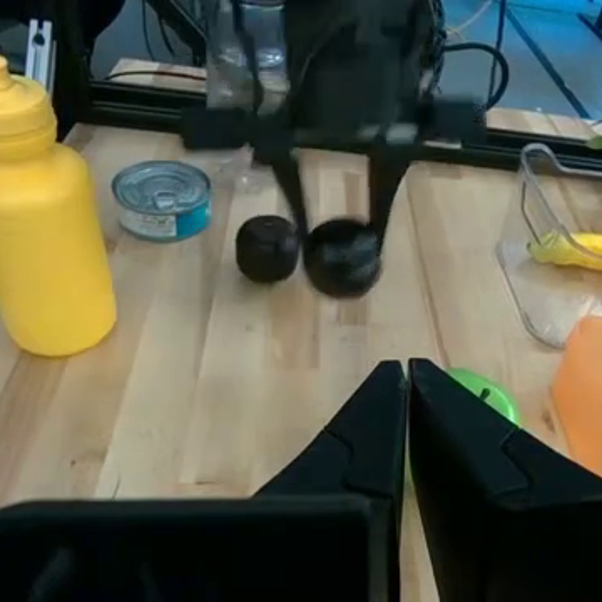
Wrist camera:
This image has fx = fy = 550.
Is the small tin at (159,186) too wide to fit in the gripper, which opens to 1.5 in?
yep
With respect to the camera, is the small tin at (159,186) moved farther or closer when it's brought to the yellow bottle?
closer
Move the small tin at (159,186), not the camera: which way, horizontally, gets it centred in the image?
right
